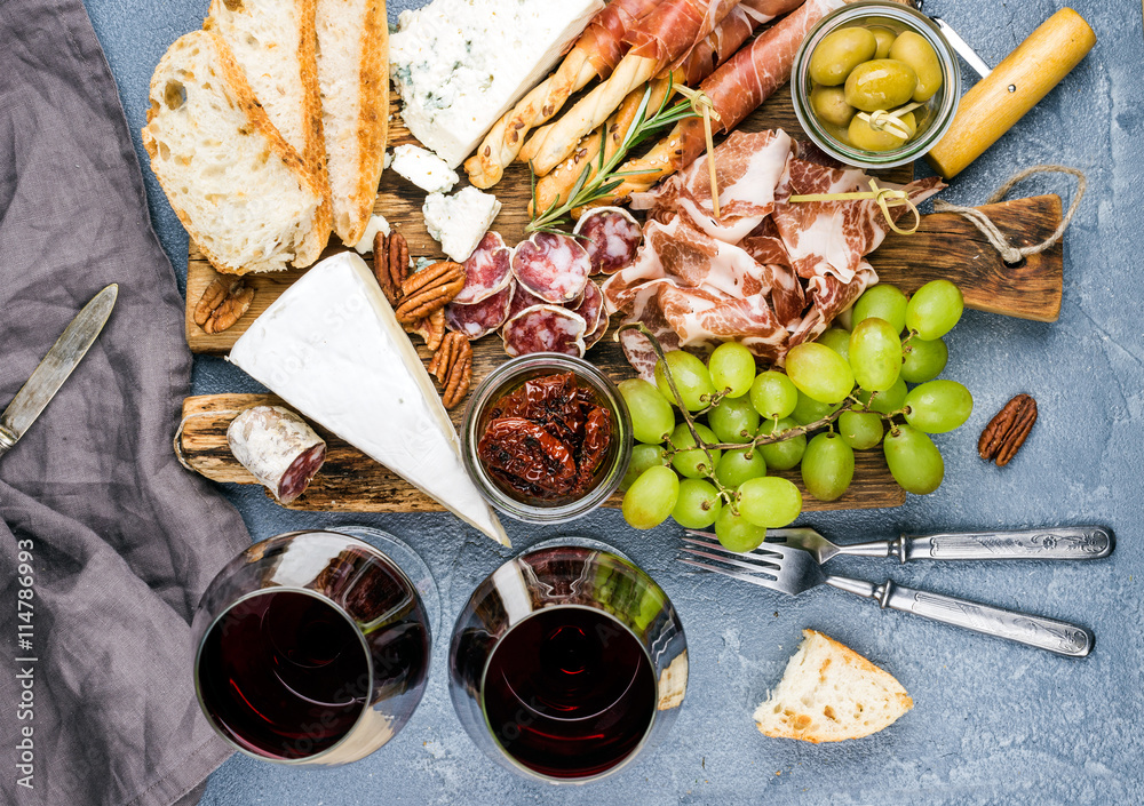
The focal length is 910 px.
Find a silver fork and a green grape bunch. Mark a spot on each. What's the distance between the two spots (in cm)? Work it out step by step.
Silver fork: pixel (892, 596), depth ≈ 44.9 cm
Green grape bunch: pixel (794, 417), depth ≈ 42.3 cm
Difference across the image ≈ 10.5 cm
Depth difference = 44.9 − 42.3 = 2.6 cm
Distance = √(difference across the image² + depth difference²) = √(10.5² + 2.6²) = 10.8 cm
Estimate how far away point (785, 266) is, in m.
0.43
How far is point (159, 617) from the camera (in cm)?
43.8
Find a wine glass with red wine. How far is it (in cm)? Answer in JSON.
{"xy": [567, 662], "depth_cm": 36.7}
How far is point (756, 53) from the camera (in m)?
0.42
